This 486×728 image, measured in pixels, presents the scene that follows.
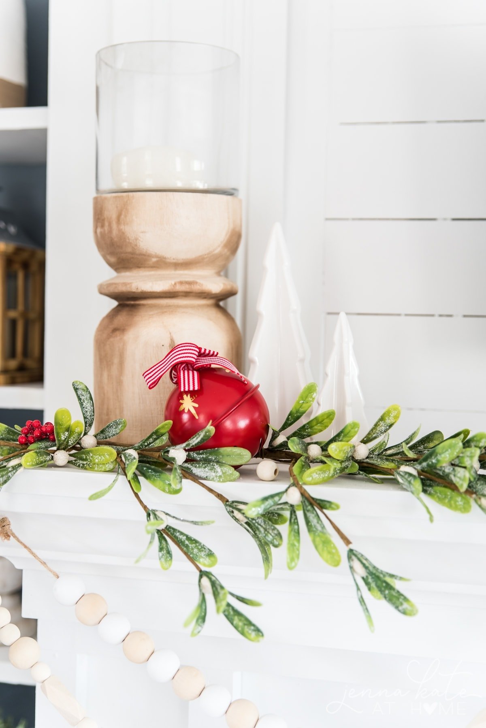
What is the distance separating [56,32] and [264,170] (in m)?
0.33

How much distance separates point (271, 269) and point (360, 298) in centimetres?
19

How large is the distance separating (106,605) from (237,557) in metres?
0.13

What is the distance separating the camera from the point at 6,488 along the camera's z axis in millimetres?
538

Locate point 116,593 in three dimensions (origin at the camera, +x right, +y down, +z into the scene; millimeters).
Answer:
(-123, 224, 605)

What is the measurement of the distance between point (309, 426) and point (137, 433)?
174 millimetres

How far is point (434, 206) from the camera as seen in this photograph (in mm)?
754

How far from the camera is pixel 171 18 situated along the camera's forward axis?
2.55 ft

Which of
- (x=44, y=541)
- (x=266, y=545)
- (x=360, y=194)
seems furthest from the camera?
(x=360, y=194)

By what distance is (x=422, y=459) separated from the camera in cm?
47

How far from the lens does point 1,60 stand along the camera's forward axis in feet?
2.74

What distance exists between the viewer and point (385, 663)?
23.2 inches

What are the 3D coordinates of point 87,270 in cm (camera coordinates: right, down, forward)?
(-20, -12, 81)

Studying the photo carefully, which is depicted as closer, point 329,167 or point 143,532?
point 143,532

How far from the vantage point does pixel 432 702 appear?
1.99ft

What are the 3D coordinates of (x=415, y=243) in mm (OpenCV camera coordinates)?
(211, -147, 760)

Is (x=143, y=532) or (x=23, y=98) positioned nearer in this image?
(x=143, y=532)

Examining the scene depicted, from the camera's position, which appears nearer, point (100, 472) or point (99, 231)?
point (100, 472)

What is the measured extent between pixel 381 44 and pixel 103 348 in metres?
0.50

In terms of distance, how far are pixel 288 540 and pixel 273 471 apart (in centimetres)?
8

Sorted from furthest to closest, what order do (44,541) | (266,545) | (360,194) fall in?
(360,194)
(44,541)
(266,545)

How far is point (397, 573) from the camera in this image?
0.51 meters

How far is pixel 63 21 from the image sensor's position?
2.63ft
